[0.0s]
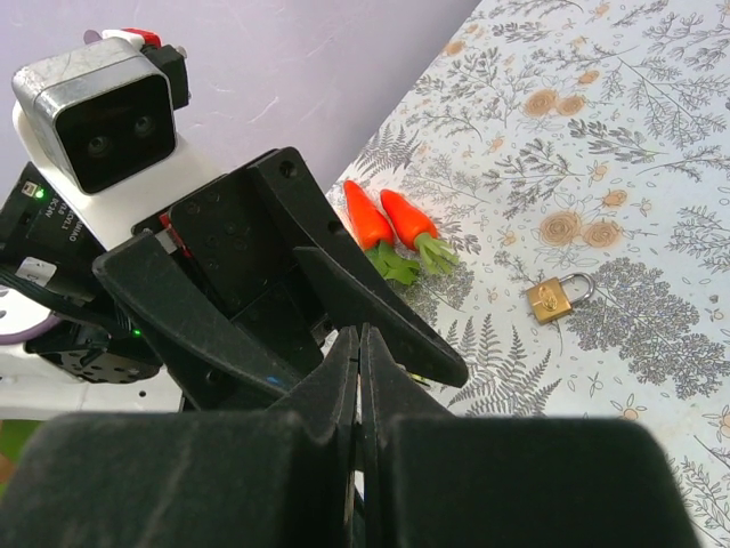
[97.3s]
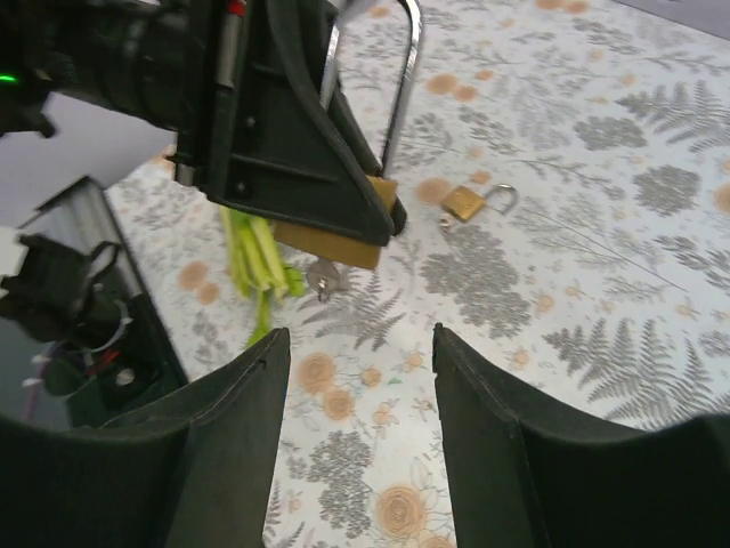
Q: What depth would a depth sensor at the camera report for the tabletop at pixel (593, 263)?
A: Approximately 41.6 centimeters.
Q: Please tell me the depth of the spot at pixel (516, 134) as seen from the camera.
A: Approximately 51.7 centimeters.
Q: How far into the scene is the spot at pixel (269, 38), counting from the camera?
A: Approximately 18.5 centimeters.
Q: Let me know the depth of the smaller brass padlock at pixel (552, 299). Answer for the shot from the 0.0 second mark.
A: Approximately 40.7 centimeters.
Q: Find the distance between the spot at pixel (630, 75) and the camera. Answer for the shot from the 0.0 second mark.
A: Approximately 47.1 centimeters.
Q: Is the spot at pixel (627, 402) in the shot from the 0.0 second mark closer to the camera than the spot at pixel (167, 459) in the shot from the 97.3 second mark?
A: No.
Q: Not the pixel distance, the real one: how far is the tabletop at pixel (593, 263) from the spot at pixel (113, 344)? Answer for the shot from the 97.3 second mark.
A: Approximately 51.7 centimeters.
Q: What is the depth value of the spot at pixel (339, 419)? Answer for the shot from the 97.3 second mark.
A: Approximately 40.8 centimeters.
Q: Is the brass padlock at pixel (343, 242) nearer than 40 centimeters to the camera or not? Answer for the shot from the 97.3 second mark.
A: Yes.
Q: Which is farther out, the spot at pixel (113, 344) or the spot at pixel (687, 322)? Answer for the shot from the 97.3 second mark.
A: The spot at pixel (113, 344).
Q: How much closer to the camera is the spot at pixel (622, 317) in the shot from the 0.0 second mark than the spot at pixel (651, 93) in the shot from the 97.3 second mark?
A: 12.0 centimeters.
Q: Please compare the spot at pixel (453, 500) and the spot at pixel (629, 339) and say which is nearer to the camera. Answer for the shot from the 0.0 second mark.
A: The spot at pixel (453, 500).
